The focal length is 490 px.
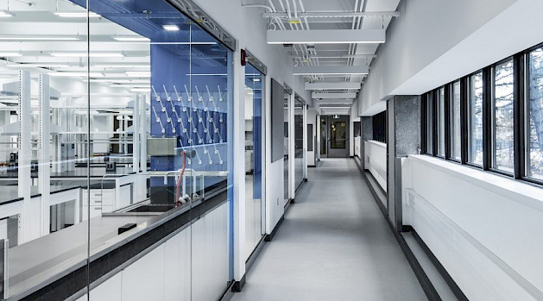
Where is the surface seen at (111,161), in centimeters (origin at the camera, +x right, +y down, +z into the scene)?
(-76, 5, 228)

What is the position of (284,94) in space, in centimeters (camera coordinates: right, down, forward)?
(25, -113, 983)

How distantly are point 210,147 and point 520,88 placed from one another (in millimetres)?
2527

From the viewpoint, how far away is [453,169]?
5.05 metres

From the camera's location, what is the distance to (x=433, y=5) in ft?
13.8

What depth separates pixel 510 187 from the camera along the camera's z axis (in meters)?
3.42

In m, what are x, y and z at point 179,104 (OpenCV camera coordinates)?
(-0.66, -0.33, 3.44)

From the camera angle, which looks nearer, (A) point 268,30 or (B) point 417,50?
(B) point 417,50

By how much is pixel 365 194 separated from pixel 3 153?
41.0 ft

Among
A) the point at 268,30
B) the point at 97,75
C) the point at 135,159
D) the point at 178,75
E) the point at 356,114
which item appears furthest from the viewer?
the point at 356,114

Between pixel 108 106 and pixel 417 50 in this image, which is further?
pixel 417 50

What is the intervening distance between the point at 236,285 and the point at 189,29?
286 cm

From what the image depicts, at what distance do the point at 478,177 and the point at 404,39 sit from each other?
2307mm

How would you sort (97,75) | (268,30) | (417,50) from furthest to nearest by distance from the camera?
(268,30)
(417,50)
(97,75)

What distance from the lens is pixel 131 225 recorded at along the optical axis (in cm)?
257

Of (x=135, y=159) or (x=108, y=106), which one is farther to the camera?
(x=135, y=159)

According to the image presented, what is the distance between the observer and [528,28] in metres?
2.89

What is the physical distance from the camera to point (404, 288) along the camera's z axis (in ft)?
18.0

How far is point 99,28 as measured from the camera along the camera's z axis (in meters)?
2.10

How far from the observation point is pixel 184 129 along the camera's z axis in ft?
11.7

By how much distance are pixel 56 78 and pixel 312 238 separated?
21.6 ft

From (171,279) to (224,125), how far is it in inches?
73.4

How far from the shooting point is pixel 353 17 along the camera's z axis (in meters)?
7.26
